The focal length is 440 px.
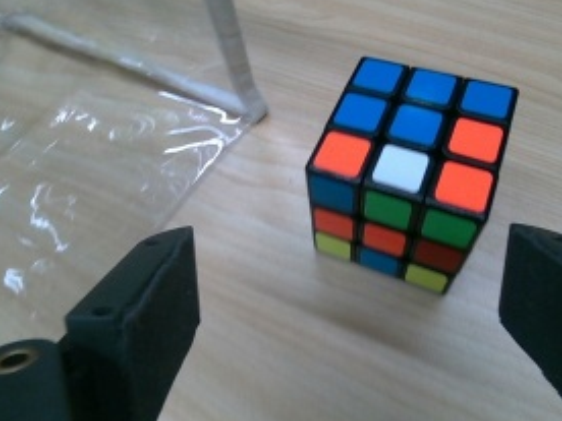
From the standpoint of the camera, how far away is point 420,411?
0.482 feet

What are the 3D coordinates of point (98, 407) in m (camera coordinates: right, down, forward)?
(-0.028, 0.030, 0.069)

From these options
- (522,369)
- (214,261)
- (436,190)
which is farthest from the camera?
(214,261)

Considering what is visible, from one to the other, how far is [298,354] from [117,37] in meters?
0.22

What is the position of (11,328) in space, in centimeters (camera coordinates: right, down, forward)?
(-10.7, 4.7, 18.2)

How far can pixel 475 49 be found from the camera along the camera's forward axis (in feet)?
0.77

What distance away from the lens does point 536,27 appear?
0.775ft

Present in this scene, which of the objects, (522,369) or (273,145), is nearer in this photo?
(522,369)

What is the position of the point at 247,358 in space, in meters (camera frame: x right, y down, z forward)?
(-0.012, 0.055, 0.164)

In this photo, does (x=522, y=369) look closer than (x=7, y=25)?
Yes

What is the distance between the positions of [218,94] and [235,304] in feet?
0.37

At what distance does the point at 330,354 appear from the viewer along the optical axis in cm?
16.1

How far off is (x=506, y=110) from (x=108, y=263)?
0.540 ft

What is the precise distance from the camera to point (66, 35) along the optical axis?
274mm

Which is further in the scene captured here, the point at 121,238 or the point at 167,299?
the point at 121,238

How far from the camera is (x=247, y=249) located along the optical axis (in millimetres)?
188

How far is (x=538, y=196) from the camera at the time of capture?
0.603 ft

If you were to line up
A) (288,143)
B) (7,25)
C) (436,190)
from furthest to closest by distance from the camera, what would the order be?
(7,25) > (288,143) > (436,190)

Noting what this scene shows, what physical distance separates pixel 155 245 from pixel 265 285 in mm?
92

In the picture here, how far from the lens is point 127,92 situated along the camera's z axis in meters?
0.25

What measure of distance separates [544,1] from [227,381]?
10.46 inches

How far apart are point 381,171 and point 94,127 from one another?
6.54 inches

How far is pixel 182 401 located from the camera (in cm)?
15.9
